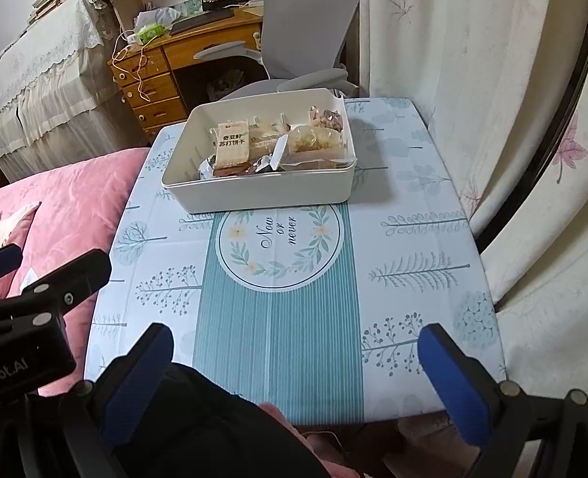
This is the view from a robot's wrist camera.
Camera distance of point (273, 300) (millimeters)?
Depth: 394 mm.
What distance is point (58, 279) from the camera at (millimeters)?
Looks like 88 mm.
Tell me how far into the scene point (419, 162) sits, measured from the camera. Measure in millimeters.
Point (419, 162) sits about 500 mm away.
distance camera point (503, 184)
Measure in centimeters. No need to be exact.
Looks like 31 cm.
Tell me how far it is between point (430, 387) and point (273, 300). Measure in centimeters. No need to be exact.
24 cm or so.
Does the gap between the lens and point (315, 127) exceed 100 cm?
no
